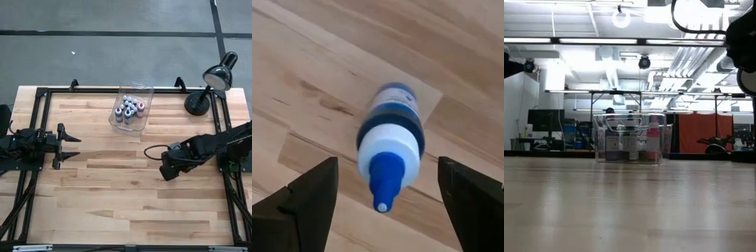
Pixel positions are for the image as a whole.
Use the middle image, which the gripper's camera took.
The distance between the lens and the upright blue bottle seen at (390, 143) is 9 cm.
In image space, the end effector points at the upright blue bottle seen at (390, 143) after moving up.
